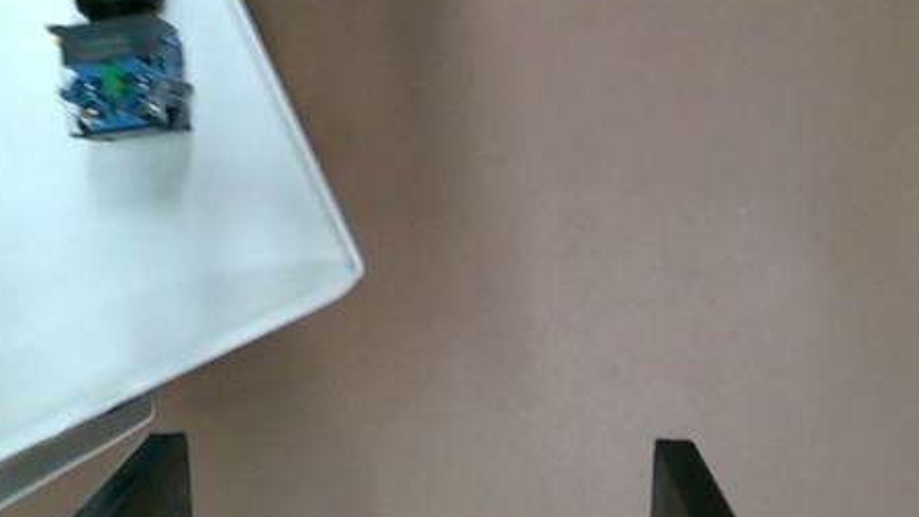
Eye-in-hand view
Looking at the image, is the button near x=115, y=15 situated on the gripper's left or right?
left
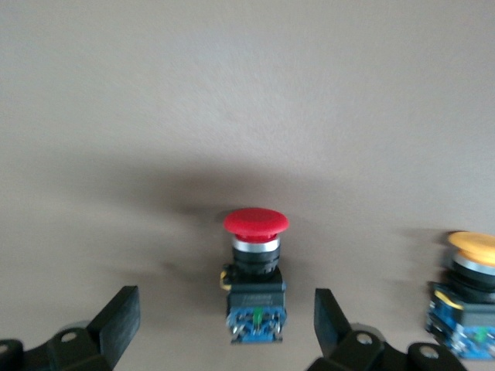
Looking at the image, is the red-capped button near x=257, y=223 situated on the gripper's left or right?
right
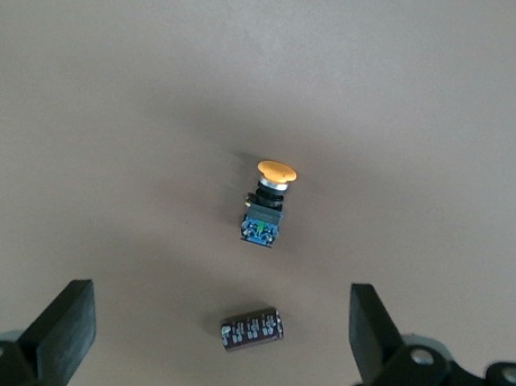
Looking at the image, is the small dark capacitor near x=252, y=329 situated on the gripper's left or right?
right
